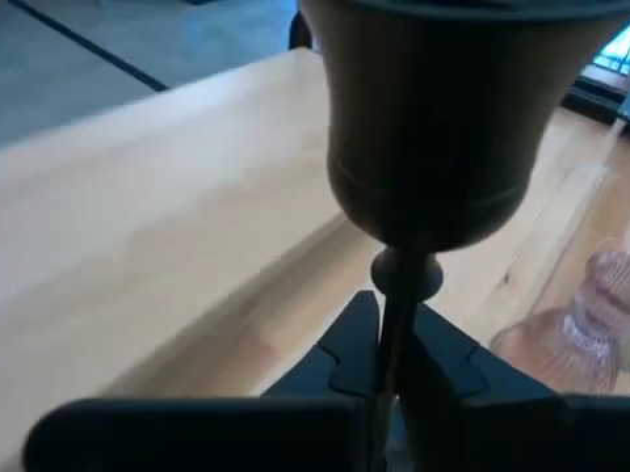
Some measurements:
* **which farther the spot at column 583, row 237 or the black candle stick holder at column 436, row 118:** spot at column 583, row 237
* **the spot at column 603, row 101 depth (from camera) (meters):** 0.49
* **viewer distance to the spot at column 264, row 380 (meters):** 0.24
* **which farther the spot at column 299, row 62 or the spot at column 194, row 47:** spot at column 194, row 47
* **the spot at column 171, row 71 or the spot at column 217, row 365 in front:** spot at column 217, row 365
